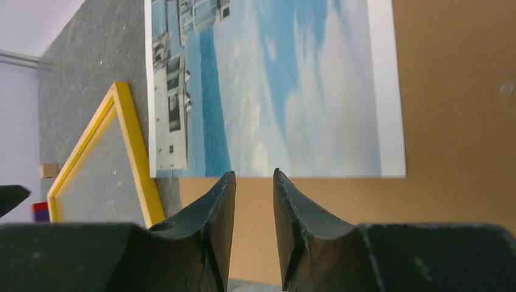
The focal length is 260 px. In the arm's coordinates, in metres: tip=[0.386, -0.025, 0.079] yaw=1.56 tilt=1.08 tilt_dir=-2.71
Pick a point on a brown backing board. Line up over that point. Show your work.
Brown backing board: at (456, 39)
Where the gripper would land: (310, 171)
Offset right in the image ≈ 0.093 m
Offset up in the image ≈ 0.077 m
Image right, in the arm's axes = (cos(yaw), sin(yaw)) = (cos(1.56), sin(1.56)) = (0.011, 1.000)
Image up, in the arm's axes = (-sin(yaw), cos(yaw)) = (-1.000, 0.011)
Move = offset right * image right + offset up * image up = 0.093 * (0.011, 1.000) + 0.077 * (-1.000, 0.011) = (-0.076, 0.094) m
New position = tip + move = (0.386, -0.025) + (-0.076, 0.094) = (0.310, 0.069) m
Length of the move = sqrt((-0.076)^2 + 0.094^2) = 0.121 m
Already lined up (within 0.02 m)? 0.121 >= 0.02, so no
